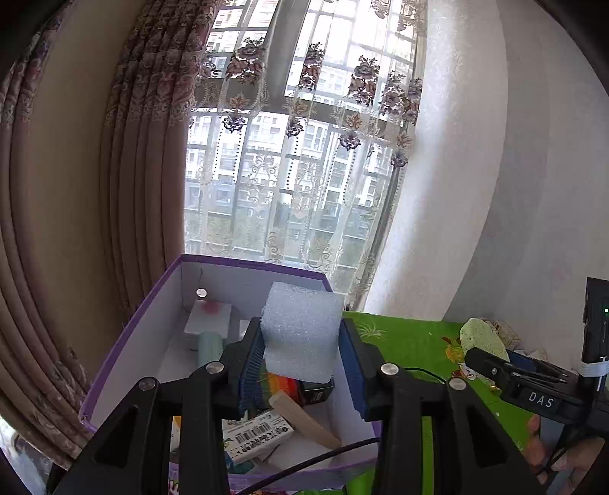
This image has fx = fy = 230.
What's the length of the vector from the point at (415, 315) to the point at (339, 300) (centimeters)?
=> Estimated: 64.6 centimeters.
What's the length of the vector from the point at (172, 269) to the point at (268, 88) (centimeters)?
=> Estimated: 66.3 centimeters.
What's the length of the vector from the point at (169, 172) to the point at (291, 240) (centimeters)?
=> Estimated: 45.8 centimeters.
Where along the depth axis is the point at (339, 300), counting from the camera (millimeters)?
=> Estimated at 122 millimeters.
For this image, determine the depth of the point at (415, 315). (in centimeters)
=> Close to 65.6 centimeters.
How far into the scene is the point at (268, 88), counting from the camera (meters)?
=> Depth: 0.612 meters.
